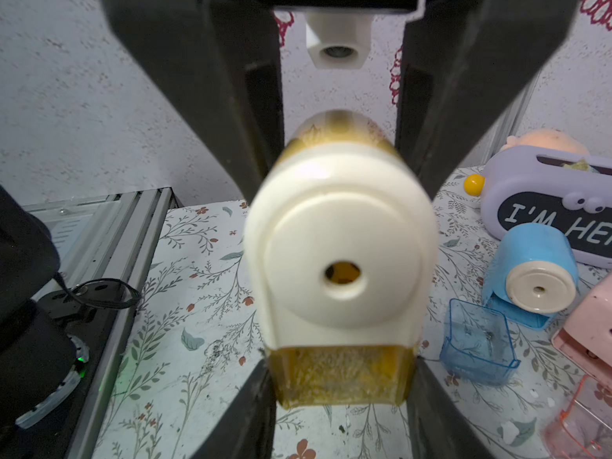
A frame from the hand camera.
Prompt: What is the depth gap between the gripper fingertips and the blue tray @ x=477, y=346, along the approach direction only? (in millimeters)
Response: Around 113 millimeters to go.

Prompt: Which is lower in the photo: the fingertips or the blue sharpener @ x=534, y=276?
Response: In the photo, the fingertips appear lower than the blue sharpener @ x=534, y=276.

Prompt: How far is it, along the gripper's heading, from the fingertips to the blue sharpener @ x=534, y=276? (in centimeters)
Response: Looks like 11.9 centimeters.

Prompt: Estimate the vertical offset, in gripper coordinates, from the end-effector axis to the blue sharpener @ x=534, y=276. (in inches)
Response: In gripper coordinates, the vertical correction needed to align with the blue sharpener @ x=534, y=276 is 1.8 inches down.

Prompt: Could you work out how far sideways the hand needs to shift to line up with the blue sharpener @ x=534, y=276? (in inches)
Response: For the blue sharpener @ x=534, y=276: 6.3 inches to the right.

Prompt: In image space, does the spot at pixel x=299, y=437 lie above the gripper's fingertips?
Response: No.

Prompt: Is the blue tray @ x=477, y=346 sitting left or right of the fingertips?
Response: Pretty sure it's right.

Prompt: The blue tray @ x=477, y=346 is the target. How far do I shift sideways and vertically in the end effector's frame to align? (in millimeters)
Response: The in-plane displacement from the gripper axis to the blue tray @ x=477, y=346 amounts to 126 millimeters to the right and 116 millimeters down.

